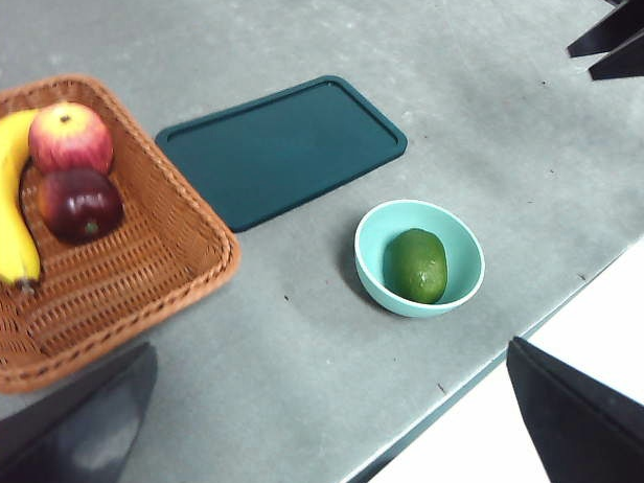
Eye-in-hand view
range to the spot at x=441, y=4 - 0.815 metres
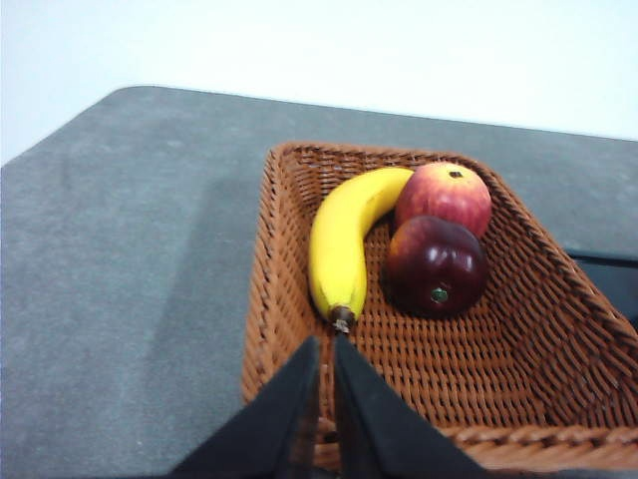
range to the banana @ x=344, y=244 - 0.288 metres
